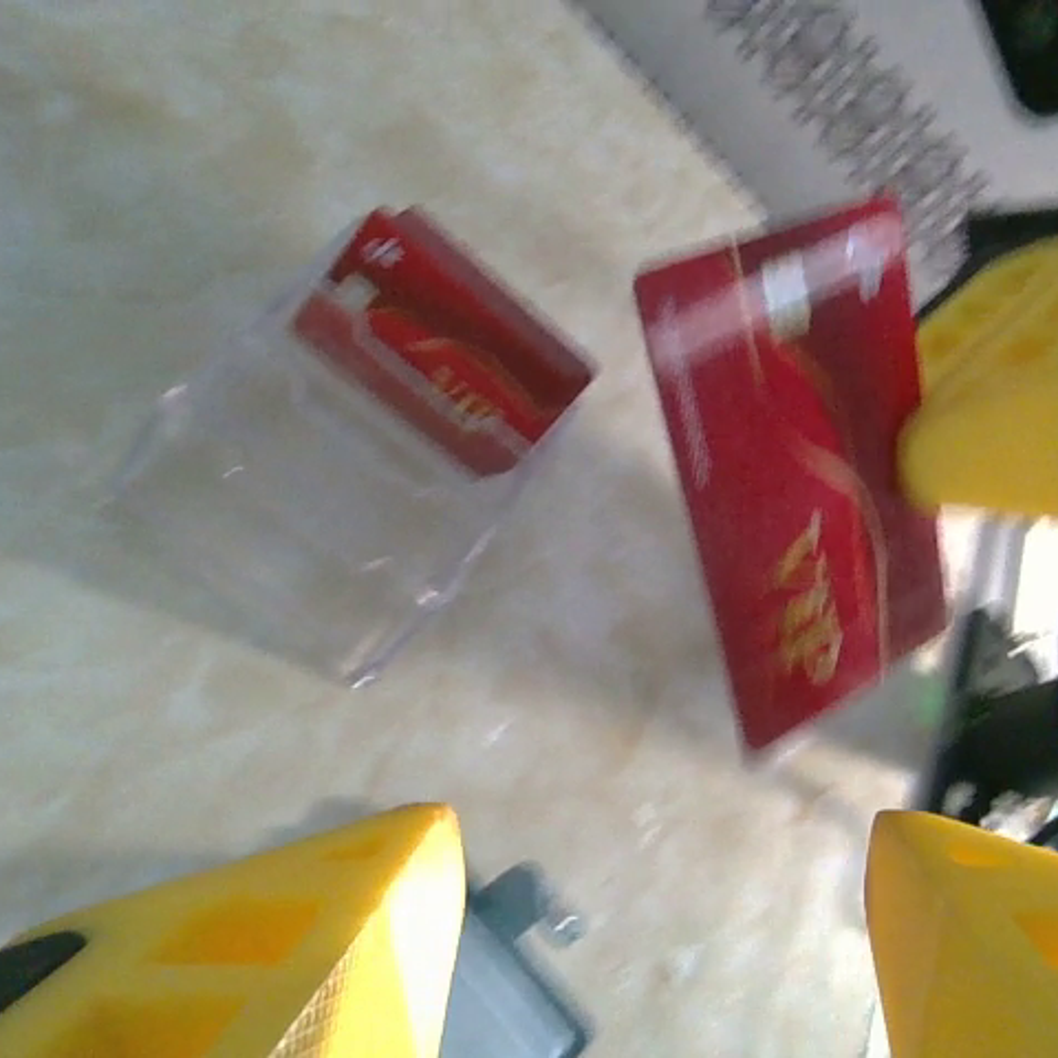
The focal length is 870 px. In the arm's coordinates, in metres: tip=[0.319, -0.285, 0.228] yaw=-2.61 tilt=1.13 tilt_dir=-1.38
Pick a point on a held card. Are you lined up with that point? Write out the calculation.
Held card: pixel (794, 474)
Where the gripper would land if lowered straight down: (220, 982)
Error right in the picture ≈ 0.028 m
Error up in the picture ≈ 0.064 m
Picture right, in the arm's axes = (cos(yaw), sin(yaw)) = (cos(-2.61), sin(-2.61)) = (-0.862, -0.507)
Picture up, in the arm's axes = (-sin(yaw), cos(yaw)) = (0.507, -0.862)
Move = error right * picture right + error up * picture up = 0.028 * (-0.862, -0.507) + 0.064 * (0.507, -0.862) = (0.008, -0.069) m
New position = tip + move = (0.319, -0.285) + (0.008, -0.069) = (0.327, -0.354) m
Length of the move = sqrt(0.008^2 + (-0.069)^2) = 0.069 m
Lined up (within 0.02 m)? 0.069 >= 0.02, so no
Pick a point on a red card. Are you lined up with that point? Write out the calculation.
Red card: pixel (441, 342)
Where the gripper would land if lowered straight down: (220, 982)
Error right in the picture ≈ 0.008 m
Error up in the picture ≈ 0.197 m
Picture right, in the arm's axes = (cos(yaw), sin(yaw)) = (cos(-2.61), sin(-2.61)) = (-0.862, -0.507)
Picture up, in the arm's axes = (-sin(yaw), cos(yaw)) = (0.507, -0.862)
Move = error right * picture right + error up * picture up = 0.008 * (-0.862, -0.507) + 0.197 * (0.507, -0.862) = (0.093, -0.174) m
New position = tip + move = (0.319, -0.285) + (0.093, -0.174) = (0.412, -0.459) m
Length of the move = sqrt(0.093^2 + (-0.174)^2) = 0.197 m
Lined up (within 0.02 m)? 0.197 >= 0.02, so no
